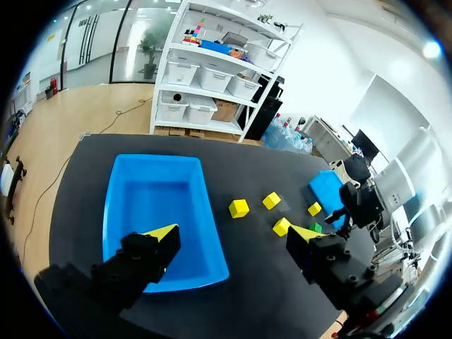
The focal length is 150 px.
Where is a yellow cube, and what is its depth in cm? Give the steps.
Location: (239, 208)
Edge pixels: (229, 209), (248, 207)
Apparent span = √((248 - 229)² + (209 - 207)²) = 19 px
Physical span ≈ 4.0 cm
Distance = focal length × physical span / apparent span = 150 × 4.0 / 19 = 31.6 cm
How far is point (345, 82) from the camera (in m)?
2.048
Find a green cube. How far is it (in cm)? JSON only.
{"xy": [316, 227], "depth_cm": 35.4}
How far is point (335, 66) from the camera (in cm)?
177.2
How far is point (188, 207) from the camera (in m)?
0.288
